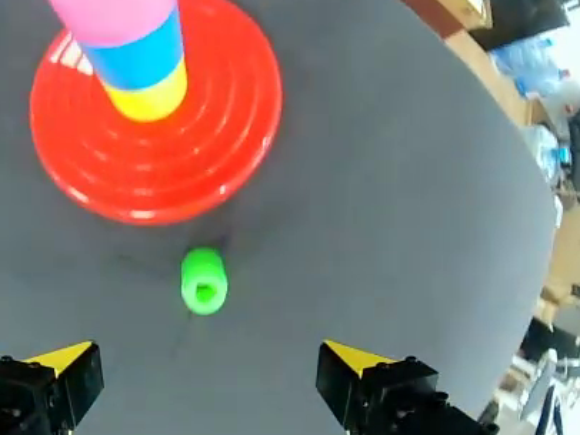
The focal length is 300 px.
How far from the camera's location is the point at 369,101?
0.750 feet

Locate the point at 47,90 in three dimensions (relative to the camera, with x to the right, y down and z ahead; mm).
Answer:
(-149, -89, 136)

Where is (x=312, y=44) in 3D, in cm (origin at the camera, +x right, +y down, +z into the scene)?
(2.4, -13.5, 21.1)

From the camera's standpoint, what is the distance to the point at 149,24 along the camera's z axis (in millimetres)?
77

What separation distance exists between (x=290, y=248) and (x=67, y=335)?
18.3cm

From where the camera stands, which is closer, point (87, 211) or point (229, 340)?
point (87, 211)

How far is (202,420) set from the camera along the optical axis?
206 millimetres

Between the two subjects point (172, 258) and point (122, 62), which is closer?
point (122, 62)

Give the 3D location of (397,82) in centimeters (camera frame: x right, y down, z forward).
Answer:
(10.1, -11.9, 23.7)

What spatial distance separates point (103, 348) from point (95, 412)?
73mm

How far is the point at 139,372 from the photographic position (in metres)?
0.19

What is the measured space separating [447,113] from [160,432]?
1.306ft

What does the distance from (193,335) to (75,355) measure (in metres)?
0.14

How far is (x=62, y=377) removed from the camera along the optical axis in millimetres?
58

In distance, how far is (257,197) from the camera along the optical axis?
0.674 feet

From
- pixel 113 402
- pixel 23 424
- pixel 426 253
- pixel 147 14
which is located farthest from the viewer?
pixel 426 253

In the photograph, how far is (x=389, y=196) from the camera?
0.24 metres

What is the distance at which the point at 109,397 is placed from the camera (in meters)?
0.18

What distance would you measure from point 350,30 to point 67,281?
0.30 metres

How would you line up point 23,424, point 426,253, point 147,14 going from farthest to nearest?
point 426,253 > point 147,14 > point 23,424

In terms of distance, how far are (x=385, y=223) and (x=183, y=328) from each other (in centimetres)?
17.6

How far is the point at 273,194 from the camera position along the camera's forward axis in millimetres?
209
